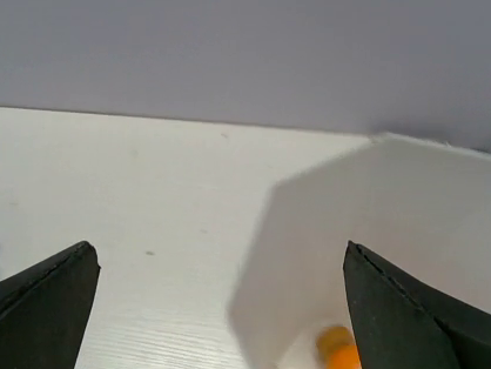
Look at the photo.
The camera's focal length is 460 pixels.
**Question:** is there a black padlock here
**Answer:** no

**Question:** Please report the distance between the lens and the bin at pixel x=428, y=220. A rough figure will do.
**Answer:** 14 inches

